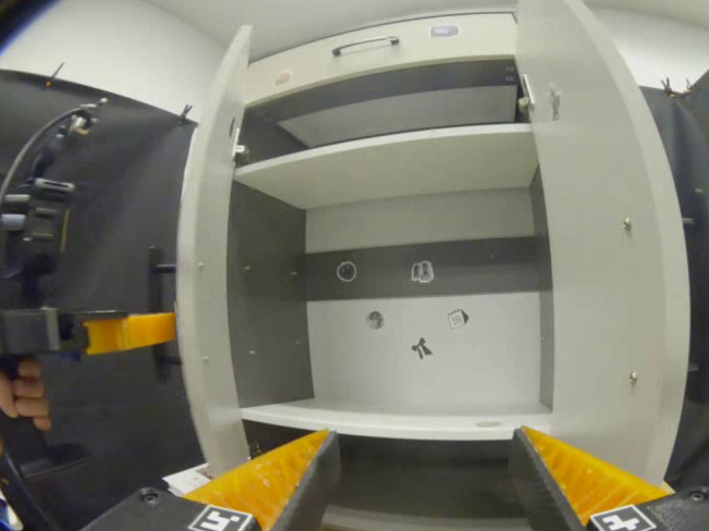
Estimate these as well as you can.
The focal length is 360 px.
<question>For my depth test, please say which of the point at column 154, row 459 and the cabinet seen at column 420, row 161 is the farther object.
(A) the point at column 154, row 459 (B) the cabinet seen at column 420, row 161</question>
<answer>(A)</answer>
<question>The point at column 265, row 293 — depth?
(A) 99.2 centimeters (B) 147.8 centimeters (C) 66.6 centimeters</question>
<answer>(C)</answer>
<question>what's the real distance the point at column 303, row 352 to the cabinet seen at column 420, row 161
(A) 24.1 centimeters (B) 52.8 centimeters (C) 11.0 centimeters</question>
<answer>(B)</answer>
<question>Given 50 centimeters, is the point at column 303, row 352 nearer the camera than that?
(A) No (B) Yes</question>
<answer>(A)</answer>
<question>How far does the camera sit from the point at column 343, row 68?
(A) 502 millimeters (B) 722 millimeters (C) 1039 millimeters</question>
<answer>(A)</answer>
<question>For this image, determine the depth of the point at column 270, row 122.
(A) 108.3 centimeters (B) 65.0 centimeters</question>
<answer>(B)</answer>
